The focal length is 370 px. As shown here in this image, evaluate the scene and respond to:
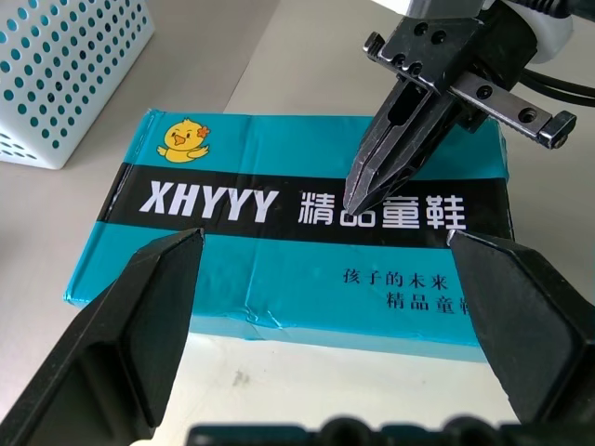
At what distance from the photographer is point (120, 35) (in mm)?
377

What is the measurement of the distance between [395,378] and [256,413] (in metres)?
0.087

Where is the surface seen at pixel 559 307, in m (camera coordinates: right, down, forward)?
(0.047, 0.015, 0.065)

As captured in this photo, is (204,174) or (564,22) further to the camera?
(204,174)

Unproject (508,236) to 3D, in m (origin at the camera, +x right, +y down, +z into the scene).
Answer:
(0.104, 0.006, 0.179)

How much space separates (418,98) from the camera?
0.613 feet

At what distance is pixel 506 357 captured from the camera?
0.078 meters

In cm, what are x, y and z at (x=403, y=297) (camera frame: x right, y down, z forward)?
(5.2, 3.6, 17.8)

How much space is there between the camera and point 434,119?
0.171 m

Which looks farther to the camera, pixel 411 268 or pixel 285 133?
pixel 285 133

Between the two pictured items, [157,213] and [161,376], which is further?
[157,213]

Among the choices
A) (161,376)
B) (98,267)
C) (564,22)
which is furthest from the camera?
(98,267)

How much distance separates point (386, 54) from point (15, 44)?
29.8 cm

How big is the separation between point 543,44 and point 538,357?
0.513 feet

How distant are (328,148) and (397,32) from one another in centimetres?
7.7

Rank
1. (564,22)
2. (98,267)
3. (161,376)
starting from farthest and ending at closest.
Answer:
(98,267), (564,22), (161,376)

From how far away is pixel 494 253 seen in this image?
0.084 metres

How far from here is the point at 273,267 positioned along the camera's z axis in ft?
0.638

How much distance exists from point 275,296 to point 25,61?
0.971 ft

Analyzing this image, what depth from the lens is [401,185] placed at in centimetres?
20.0

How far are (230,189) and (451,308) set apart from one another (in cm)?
13.8

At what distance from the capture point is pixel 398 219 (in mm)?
198

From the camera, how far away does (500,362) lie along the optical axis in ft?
0.263
